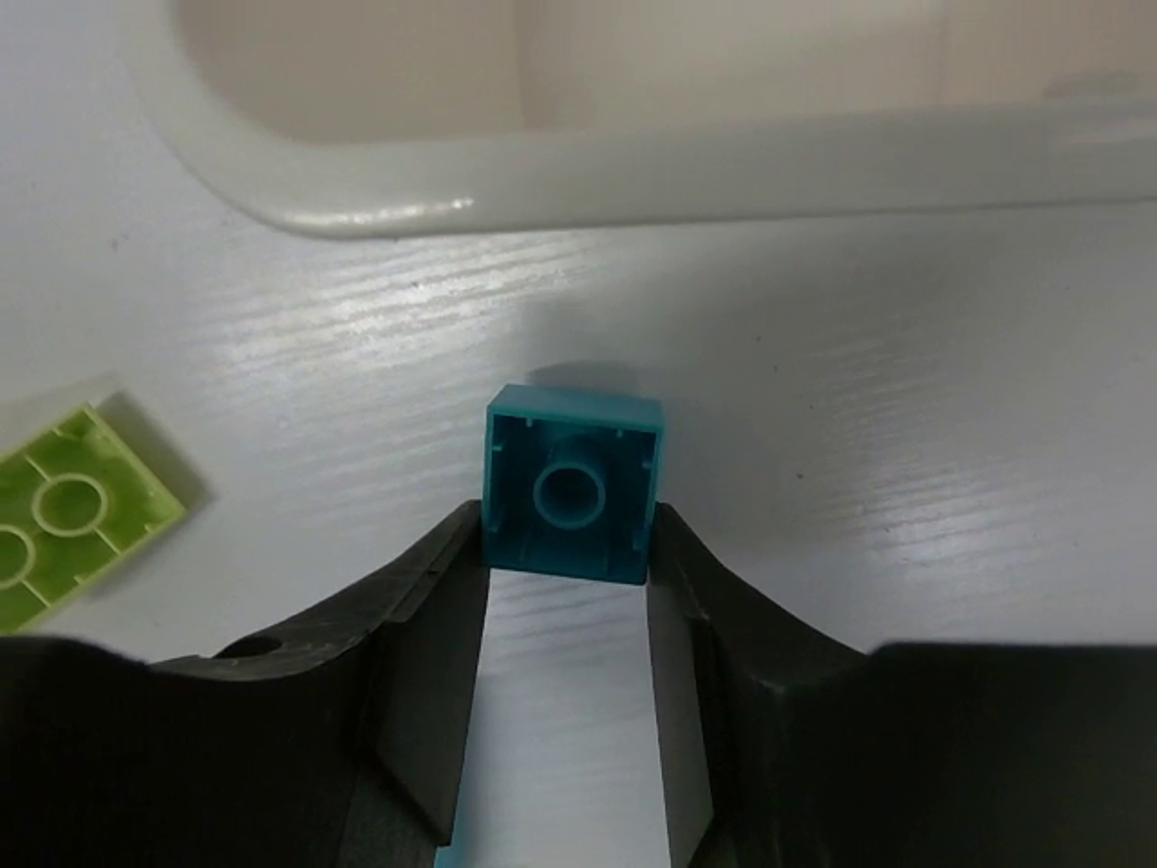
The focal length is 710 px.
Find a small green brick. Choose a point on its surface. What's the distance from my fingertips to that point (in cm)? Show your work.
Where the fingertips would meet: at (566, 520), depth ≈ 14.9 cm
Small green brick: at (82, 505), depth ≈ 15.1 cm
Ahead = object depth - fingertip depth = 15.1 - 14.9 = 0.2 cm
Right of the fingertips ≈ -10.4 cm
Down from the fingertips ≈ -0.3 cm
Distance = sqrt(ahead^2 + right^2 + down^2) = sqrt(0.2^2 + (-10.4)^2 + (-0.3)^2) = 10.4 cm
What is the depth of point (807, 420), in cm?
14.8
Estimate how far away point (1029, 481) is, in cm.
14.9
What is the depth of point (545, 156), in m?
0.137
